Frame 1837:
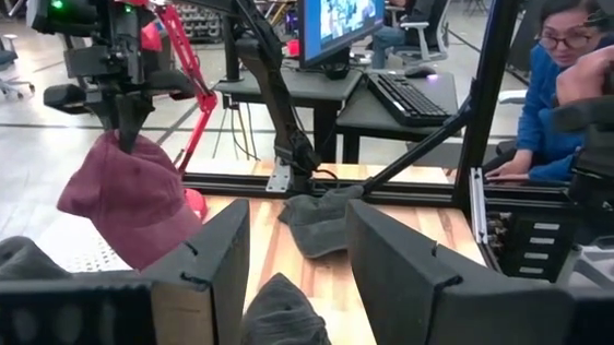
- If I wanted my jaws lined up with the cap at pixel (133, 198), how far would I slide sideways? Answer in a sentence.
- My estimate is 0.179 m to the left.
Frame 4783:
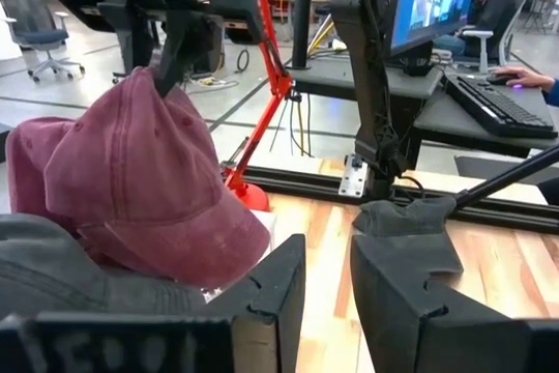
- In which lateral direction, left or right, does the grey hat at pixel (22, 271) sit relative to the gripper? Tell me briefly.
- Left!
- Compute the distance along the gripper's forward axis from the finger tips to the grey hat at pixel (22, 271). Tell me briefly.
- Roughly 0.089 m ahead of the tips.
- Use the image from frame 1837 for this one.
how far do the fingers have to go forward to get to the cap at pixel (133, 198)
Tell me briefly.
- Roughly 0.299 m ahead of the tips.
